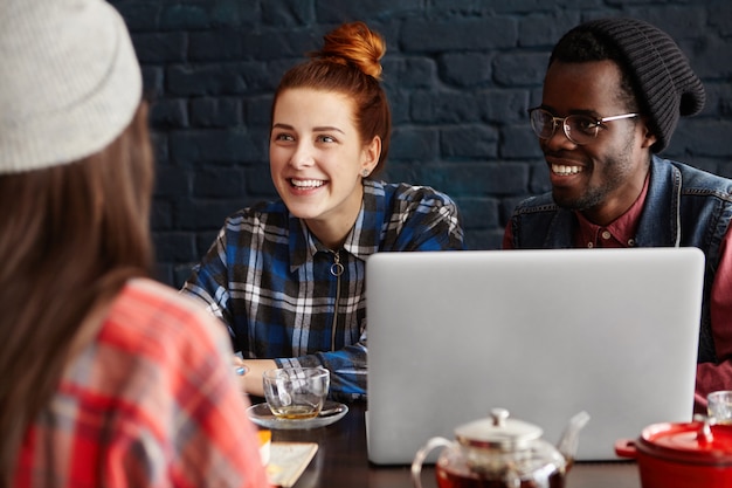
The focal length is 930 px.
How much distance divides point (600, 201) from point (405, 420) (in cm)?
90

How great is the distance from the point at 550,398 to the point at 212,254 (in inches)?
43.7

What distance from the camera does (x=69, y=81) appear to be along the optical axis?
697 millimetres

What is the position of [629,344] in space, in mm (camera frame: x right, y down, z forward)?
(330, 126, 1162)

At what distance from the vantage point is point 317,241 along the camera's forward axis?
82.7 inches

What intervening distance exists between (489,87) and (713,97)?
59cm

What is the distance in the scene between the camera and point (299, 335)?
2.05 meters

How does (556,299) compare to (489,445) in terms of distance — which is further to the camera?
(556,299)

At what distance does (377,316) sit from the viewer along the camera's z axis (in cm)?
116

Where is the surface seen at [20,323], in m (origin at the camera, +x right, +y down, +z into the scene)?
(-0.25, 0.06, 0.68)

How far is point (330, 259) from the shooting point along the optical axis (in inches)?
82.2

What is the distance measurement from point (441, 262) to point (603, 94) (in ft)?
2.87

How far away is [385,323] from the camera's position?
3.82ft

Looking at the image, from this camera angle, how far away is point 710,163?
2461mm

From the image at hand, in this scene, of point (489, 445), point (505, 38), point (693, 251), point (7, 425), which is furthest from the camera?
point (505, 38)

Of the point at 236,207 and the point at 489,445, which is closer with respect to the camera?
the point at 489,445

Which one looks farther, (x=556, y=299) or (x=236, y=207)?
(x=236, y=207)

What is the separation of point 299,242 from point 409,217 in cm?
26

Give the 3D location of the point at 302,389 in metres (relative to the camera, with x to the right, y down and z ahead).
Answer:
(-0.10, 0.23, 1.44)

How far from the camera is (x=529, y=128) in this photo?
2.49 meters

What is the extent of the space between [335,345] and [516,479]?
3.80ft

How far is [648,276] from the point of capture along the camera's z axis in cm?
115

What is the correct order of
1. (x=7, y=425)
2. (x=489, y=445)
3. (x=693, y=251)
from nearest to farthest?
(x=7, y=425) < (x=489, y=445) < (x=693, y=251)
